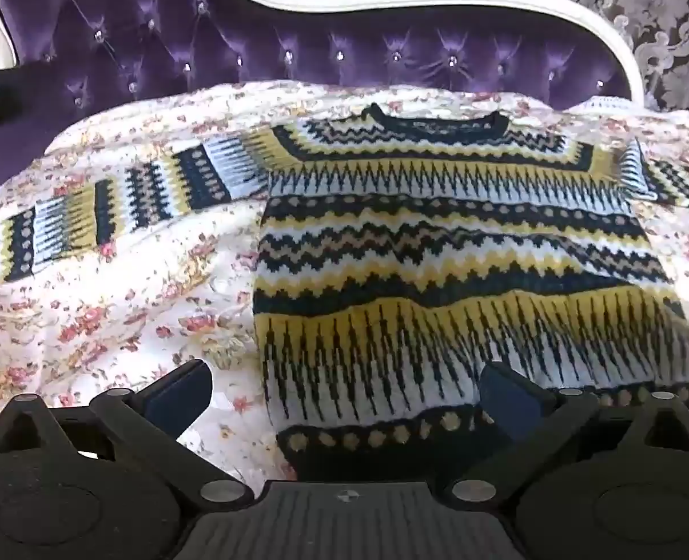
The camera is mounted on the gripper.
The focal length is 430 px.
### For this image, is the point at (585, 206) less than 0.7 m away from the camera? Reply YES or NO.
YES

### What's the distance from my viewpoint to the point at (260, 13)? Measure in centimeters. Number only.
62.4

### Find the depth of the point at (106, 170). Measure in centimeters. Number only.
46.1

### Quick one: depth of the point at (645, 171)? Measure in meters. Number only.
0.439

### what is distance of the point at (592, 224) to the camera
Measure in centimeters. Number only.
36.0

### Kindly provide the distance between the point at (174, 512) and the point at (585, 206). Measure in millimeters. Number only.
443

